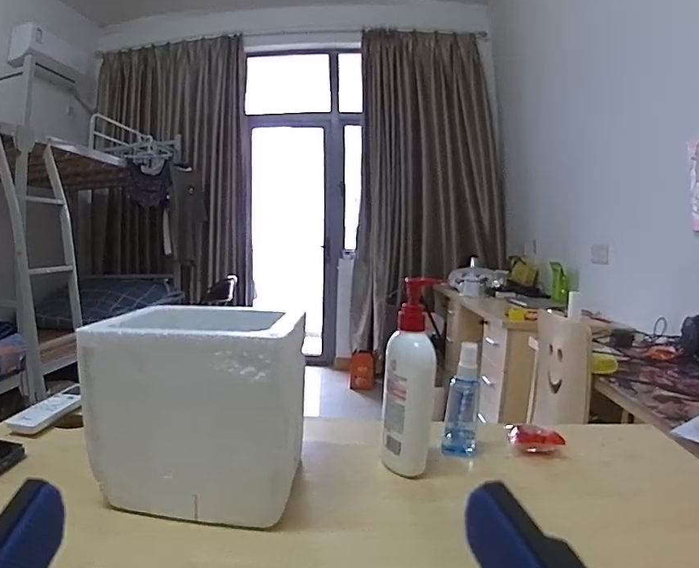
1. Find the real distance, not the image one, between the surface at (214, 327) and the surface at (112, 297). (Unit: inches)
123.1 inches
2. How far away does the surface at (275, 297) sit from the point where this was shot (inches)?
158.6 inches
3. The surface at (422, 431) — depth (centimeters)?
47.8 centimeters
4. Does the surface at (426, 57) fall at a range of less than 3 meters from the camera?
No
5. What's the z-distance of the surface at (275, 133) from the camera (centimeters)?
397.1 centimeters
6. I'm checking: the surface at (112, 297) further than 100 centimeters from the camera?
Yes
